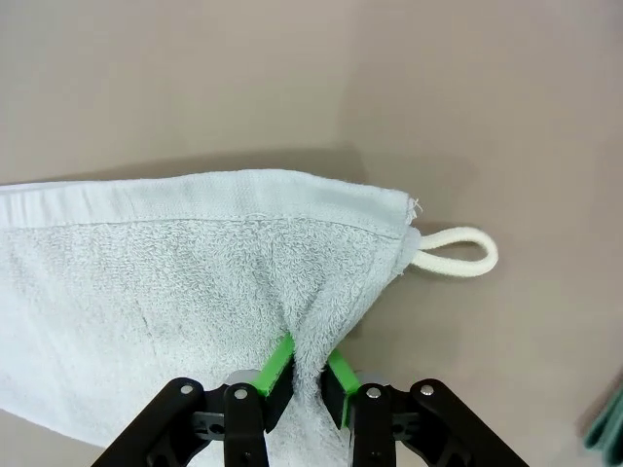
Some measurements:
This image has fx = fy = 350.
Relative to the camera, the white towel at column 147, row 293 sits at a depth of 13 cm.
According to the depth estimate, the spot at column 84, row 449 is 21 cm from the camera.
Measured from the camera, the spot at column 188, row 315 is 14 cm away.
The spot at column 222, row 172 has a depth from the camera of 12 cm.
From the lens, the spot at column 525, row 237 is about 14 cm away.
